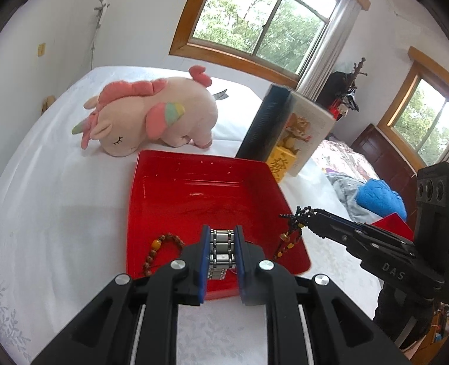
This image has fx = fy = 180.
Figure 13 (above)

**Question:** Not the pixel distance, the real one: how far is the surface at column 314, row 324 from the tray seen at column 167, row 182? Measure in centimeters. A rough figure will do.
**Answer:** 33 cm

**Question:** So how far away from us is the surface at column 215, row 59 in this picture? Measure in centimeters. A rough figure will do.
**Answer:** 146 cm

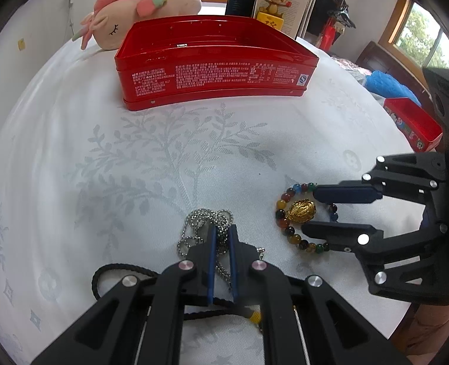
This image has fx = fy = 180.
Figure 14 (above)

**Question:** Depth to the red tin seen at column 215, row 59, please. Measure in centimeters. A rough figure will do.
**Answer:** 15 cm

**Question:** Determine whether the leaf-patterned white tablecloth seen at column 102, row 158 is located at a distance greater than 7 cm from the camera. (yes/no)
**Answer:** yes

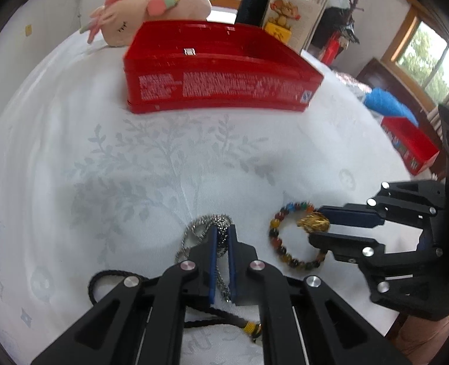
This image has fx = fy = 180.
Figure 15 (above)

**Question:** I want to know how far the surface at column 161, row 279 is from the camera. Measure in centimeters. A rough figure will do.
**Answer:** 7 cm

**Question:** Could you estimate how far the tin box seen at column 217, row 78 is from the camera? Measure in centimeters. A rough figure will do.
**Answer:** 17 cm

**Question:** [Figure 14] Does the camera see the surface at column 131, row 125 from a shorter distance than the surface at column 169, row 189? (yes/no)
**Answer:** no

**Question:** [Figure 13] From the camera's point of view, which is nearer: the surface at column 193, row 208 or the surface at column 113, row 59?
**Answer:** the surface at column 193, row 208

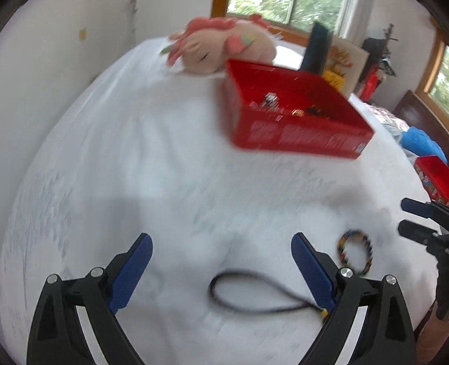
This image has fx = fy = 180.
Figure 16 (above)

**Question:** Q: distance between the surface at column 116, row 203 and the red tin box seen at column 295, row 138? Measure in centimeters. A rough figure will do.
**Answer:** 24 cm

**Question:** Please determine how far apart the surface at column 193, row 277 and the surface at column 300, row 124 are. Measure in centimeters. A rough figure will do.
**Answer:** 22 cm

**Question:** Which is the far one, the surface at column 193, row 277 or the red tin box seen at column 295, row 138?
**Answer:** the red tin box seen at column 295, row 138

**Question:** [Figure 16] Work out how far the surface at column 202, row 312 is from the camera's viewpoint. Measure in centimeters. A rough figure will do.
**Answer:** 13 cm

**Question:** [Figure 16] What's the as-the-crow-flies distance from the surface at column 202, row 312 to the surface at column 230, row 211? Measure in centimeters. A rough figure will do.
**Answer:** 11 cm

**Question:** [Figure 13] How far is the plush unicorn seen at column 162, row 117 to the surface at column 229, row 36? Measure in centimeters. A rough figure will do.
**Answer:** 172 cm

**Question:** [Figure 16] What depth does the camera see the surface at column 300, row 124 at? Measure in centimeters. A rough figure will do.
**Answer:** 22 cm

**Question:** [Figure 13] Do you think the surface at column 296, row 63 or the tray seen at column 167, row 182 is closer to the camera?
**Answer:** the tray seen at column 167, row 182

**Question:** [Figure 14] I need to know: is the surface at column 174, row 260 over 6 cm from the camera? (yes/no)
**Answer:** yes

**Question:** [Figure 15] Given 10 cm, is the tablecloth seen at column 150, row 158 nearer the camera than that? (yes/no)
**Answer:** no

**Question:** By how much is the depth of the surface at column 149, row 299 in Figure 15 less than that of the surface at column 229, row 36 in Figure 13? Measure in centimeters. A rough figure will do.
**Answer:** 131 cm

